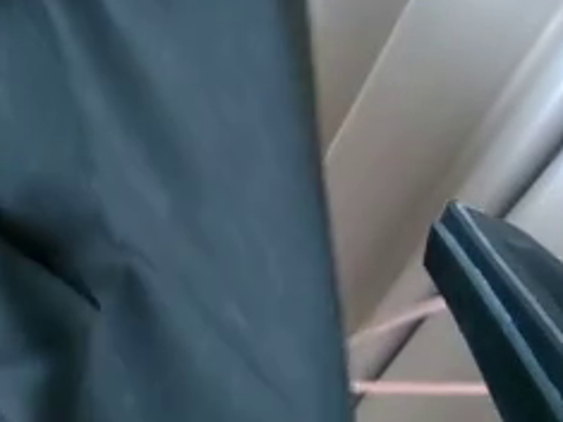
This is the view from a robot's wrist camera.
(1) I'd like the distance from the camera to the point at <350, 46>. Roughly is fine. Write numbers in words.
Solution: Thirty-five inches.
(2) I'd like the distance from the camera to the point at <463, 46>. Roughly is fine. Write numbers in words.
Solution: Thirty-one inches.
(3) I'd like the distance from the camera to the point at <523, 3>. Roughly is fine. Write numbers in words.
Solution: Twenty-nine inches.
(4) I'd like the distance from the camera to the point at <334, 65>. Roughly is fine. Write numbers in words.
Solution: Thirty-six inches.
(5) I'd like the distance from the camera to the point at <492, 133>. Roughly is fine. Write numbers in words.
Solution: Thirty-one inches.
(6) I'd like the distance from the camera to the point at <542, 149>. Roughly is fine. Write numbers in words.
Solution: Thirty inches.
